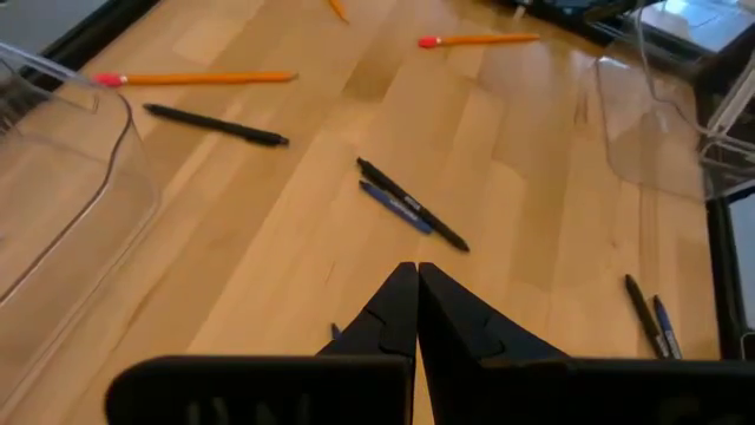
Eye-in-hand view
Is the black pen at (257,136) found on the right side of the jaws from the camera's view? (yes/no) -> No
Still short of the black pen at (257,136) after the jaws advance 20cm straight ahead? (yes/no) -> Yes
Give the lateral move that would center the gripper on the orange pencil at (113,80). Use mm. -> Left 279mm
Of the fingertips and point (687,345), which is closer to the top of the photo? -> The fingertips
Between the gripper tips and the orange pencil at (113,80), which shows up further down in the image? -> The gripper tips
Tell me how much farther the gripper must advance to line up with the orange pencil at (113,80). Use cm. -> 30.5cm
